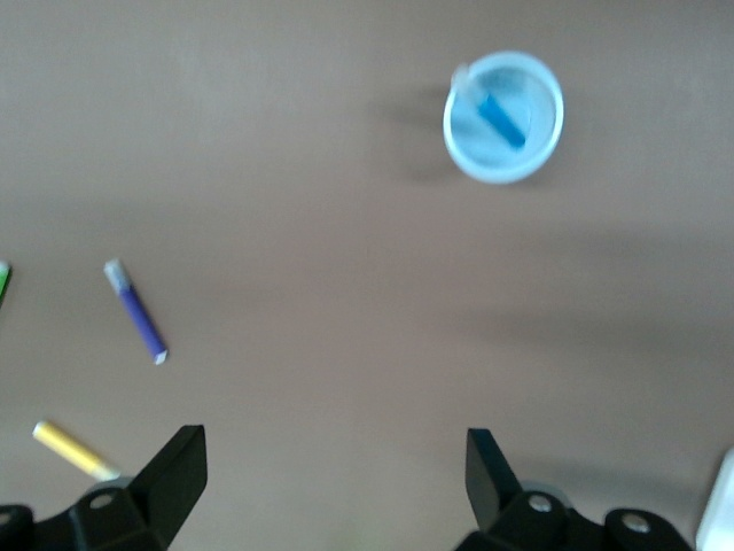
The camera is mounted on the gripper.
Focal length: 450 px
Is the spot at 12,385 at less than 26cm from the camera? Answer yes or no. no
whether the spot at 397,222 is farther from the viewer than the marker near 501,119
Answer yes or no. yes
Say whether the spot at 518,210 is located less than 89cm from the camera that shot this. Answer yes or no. yes
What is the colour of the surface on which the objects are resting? Greyish brown
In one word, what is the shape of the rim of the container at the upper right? Round
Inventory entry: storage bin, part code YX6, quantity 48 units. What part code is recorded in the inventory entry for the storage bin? YX6
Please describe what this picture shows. The picture shows a plain surface viewed from above, with several marker-like objects, one of them inside a light blue container, and two black gripper fingers at the lower edge.
